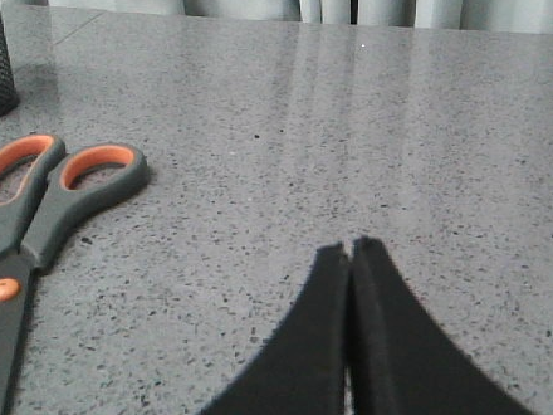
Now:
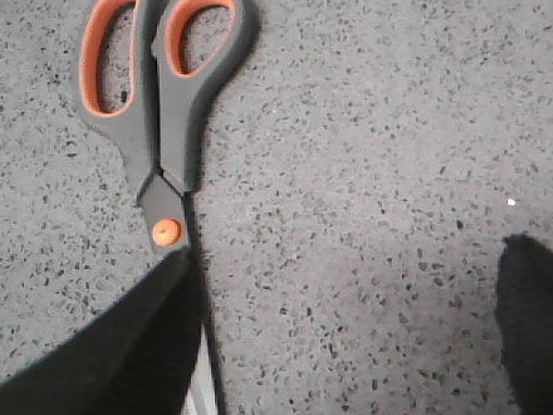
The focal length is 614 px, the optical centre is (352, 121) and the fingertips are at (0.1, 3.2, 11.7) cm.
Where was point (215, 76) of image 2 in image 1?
[99, 194]
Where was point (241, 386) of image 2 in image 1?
out of view
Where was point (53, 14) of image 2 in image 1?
out of view
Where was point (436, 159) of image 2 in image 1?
[282, 270]
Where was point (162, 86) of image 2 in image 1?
[47, 195]
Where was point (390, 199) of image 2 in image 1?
[234, 292]
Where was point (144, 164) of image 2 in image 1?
[7, 239]
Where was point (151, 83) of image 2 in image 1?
[37, 194]
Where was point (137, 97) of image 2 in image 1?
[20, 197]
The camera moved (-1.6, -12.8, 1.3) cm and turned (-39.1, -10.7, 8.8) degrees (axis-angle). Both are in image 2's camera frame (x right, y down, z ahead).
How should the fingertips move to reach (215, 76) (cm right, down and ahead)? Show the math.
In image 1: (99, 194)
Lens distortion: small
Corrected for the turn = (99, 194) rotated by (39.1, 10.7, -8.8) degrees = (182, -221)
Shift in y = -221 − 76 = -297 px
Pixels from centre = -221 − 121 = -342 px
Depth = (focal length × move down − pixels from centre × move ahead) / shift = (614 × (-12.8) − (-342) × 1.3) / (-297) = (-7859.2 − (-444.6)) / (-297) = -7414.6 / (-297) = 25.0 cm
Right of the camera = (x − centre x) × depth / focal length = (215 − 352) × 25.0 / 614 = -5.6 cm
Down from the camera = (y − centre y) × depth / focal length = (76 − 121) × 25.0 / 614 = -1.8 cm
Offset = (right, down, depth) − fingertips = (-5.6, -1.8, 25.0) − (0.1, 3.2, 11.7) = (-5.7, -5.0, 13.3) cm
Is that point where the fingertips would close? no
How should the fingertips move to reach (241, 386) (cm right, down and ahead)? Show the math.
In image 1: out of view, so can't triangulate
Depth by eye ≈ 20.5 cm
Right of the camera = (x − centre x) × depth / focal length = (241 − 352) × 20.5 / 614 = -3.7 cm
Down from the camera = (y − centre y) × depth / focal length = (386 − 121) × 20.5 / 614 = 8.8 cm
Offset = (right, down, depth) − fingertips = (-3.7, 8.8, 20.5) − (0.1, 3.2, 11.7) = (-3.8, 5.6, 8.8) cm
Is that point where the fingertips would close? no
